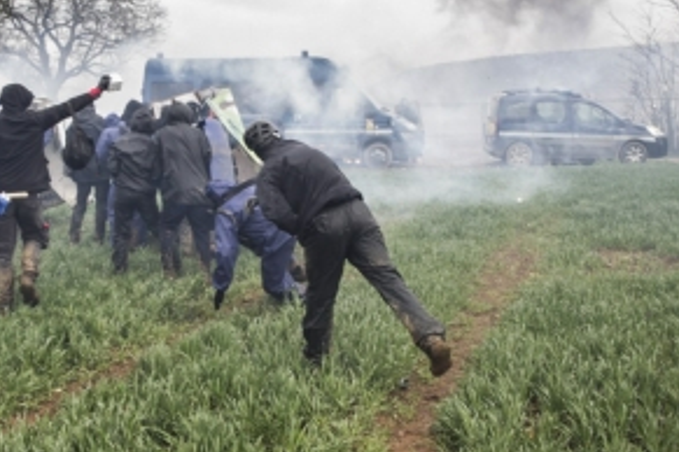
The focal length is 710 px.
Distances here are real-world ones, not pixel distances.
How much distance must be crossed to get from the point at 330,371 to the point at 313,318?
1.28ft

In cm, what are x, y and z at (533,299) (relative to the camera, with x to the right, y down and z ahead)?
(166, 63, 644)

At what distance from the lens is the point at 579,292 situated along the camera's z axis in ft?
21.7

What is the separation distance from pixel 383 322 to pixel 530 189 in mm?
10871

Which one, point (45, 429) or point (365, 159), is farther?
point (365, 159)

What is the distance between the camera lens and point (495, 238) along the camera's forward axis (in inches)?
398

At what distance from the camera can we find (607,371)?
14.4 ft

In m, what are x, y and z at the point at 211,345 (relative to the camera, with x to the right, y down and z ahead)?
(-0.90, 0.84, 4.95)

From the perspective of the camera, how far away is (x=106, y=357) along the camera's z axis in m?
5.14

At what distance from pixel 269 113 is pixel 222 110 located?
7802 millimetres

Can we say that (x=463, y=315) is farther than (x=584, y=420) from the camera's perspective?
Yes

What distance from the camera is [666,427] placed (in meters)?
3.63

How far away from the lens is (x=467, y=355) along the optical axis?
5431 mm

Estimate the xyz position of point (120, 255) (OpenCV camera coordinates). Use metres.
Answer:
(-2.42, 0.32, 7.65)

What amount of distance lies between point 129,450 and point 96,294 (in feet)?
11.9

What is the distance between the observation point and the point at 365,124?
19.8 meters

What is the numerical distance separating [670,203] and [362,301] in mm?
7877

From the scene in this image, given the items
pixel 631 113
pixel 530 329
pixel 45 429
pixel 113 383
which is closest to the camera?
pixel 45 429

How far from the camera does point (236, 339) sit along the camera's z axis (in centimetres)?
510

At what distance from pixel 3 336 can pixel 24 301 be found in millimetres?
1343

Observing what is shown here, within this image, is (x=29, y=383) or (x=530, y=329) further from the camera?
(x=530, y=329)

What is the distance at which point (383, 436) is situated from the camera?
3875mm

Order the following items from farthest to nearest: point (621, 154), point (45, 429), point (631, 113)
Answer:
1. point (631, 113)
2. point (621, 154)
3. point (45, 429)
